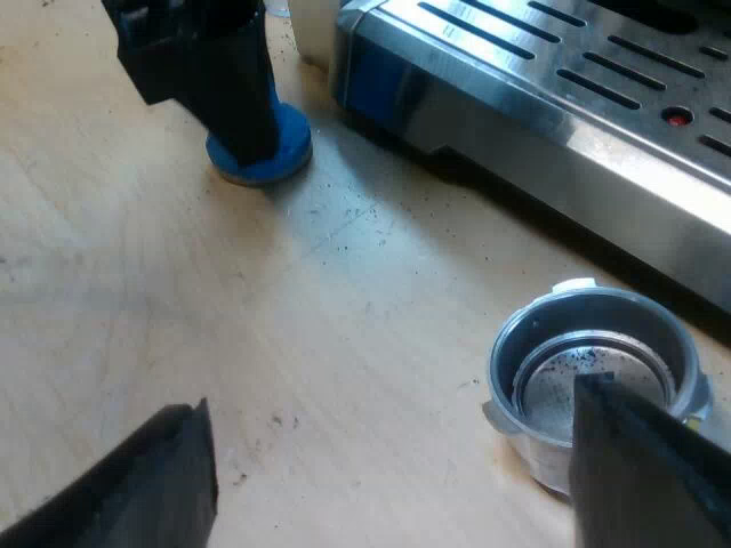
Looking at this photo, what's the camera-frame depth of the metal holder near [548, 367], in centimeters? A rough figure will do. around 23 cm
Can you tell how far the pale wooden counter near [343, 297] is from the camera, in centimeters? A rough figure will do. around 28 cm
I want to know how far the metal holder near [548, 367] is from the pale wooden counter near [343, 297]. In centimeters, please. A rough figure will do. around 9 cm
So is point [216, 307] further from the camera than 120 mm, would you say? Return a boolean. true
